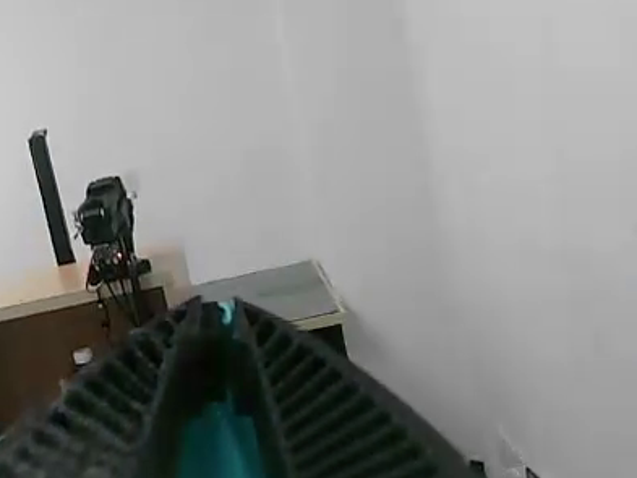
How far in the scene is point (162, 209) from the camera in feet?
5.459

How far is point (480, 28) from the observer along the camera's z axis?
1.070 m

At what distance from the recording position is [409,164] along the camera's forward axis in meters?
1.452

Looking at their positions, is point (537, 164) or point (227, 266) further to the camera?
point (227, 266)

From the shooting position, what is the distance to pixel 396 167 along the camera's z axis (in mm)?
1460

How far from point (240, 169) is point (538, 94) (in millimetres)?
823

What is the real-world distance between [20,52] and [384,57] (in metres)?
0.845

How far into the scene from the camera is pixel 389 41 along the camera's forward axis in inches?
56.16

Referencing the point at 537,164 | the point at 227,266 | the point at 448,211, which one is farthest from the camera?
the point at 227,266

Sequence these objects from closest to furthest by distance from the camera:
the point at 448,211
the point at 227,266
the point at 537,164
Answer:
the point at 537,164 → the point at 448,211 → the point at 227,266

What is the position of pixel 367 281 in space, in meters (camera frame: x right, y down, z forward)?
(0.098, 0.085, 1.504)

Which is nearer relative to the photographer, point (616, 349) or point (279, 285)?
point (616, 349)

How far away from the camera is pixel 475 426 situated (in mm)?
1437

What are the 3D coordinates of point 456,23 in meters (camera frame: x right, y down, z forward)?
(0.216, -0.338, 1.150)

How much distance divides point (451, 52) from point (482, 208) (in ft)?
0.843

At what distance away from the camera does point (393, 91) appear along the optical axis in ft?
4.724

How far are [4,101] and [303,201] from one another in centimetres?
74.3

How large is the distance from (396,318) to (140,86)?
765 millimetres

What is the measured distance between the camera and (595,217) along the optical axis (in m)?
0.878

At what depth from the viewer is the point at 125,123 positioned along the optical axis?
1.649m

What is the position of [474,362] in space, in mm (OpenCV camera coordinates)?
(282, 223, 1384)

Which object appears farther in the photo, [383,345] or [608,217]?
[383,345]

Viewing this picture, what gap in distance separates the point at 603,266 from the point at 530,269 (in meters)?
0.193
